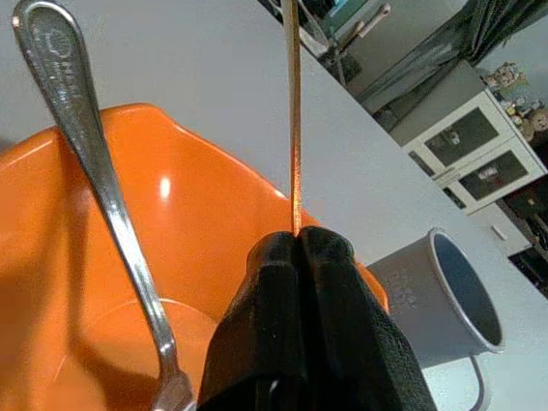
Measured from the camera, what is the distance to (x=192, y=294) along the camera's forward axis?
188 millimetres

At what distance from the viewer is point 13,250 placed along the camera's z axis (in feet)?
0.38

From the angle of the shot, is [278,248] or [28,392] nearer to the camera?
[278,248]

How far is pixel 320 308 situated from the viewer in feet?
0.22

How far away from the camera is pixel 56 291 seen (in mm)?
135

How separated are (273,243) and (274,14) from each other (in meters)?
0.56

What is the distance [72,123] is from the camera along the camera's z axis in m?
0.11

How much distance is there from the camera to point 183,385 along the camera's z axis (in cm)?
13.7

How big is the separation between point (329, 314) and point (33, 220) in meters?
0.10

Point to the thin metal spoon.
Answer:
[295, 101]

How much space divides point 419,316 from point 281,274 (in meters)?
0.19

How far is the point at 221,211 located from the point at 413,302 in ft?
0.46

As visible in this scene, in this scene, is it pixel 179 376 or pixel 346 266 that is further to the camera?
pixel 179 376

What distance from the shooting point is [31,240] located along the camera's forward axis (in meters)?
0.12

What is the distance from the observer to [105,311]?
153 mm

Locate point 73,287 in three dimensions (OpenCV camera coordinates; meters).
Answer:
(-0.074, 0.030, 0.141)

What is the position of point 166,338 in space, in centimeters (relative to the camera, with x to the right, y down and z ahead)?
(-3.5, 4.3, 12.4)

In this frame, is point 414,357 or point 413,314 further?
point 413,314
